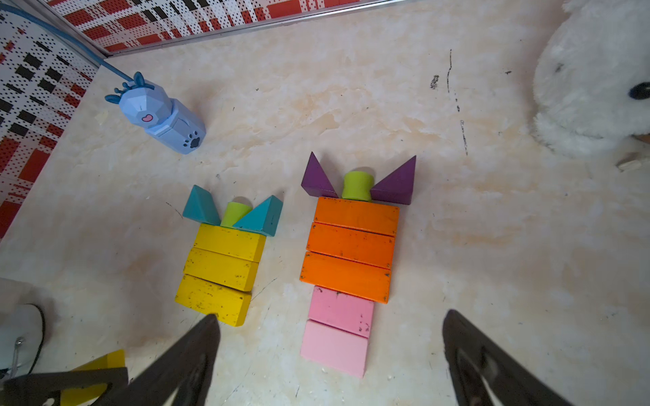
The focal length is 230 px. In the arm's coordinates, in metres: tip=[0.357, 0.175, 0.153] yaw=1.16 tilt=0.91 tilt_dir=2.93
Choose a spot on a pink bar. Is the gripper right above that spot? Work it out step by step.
Pink bar: pixel (341, 310)
Where the gripper would land: (362, 320)
Offset right in the image ≈ -0.018 m
Offset up in the image ≈ 0.007 m
Image right, in the arm's axes = (cos(yaw), sin(yaw)) = (cos(1.16), sin(1.16)) = (0.399, 0.917)
Image up, in the arm's axes = (-sin(yaw), cos(yaw)) = (-0.917, 0.399)
Move = offset right * image right + offset up * image up = -0.018 * (0.399, 0.917) + 0.007 * (-0.917, 0.399) = (-0.014, -0.014) m
Target = tip + move = (0.357, 0.175) + (-0.014, -0.014) = (0.343, 0.161) m
Distance to move = sqrt((-0.014)^2 + (-0.014)^2) = 0.01980 m
Lined up (within 0.02 m)? 0.01980 < 0.02, so yes
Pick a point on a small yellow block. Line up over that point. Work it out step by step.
Small yellow block: pixel (229, 241)
Where the gripper would land: (362, 320)
Offset right in the image ≈ -0.153 m
Offset up in the image ≈ 0.076 m
Image right, in the arm's axes = (cos(yaw), sin(yaw)) = (cos(1.16), sin(1.16)) = (0.399, 0.917)
Image up, in the arm's axes = (-sin(yaw), cos(yaw)) = (-0.917, 0.399)
Move = offset right * image right + offset up * image up = -0.153 * (0.399, 0.917) + 0.076 * (-0.917, 0.399) = (-0.131, -0.110) m
Target = tip + move = (0.357, 0.175) + (-0.131, -0.110) = (0.226, 0.065) m
Distance to move = sqrt((-0.131)^2 + (-0.110)^2) = 0.171 m
Lined up before moving (within 0.02 m)? 0.171 >= 0.02, so no
